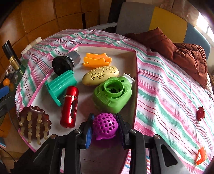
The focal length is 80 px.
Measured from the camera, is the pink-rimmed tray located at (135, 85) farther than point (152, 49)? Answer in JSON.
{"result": false}
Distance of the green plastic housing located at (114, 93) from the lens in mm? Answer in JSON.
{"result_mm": 108}
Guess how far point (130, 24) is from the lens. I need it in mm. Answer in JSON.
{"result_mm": 636}
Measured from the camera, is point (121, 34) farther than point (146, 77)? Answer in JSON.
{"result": true}
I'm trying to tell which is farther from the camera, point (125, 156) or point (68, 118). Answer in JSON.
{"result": "point (68, 118)"}
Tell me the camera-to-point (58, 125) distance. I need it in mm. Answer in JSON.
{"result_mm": 122}
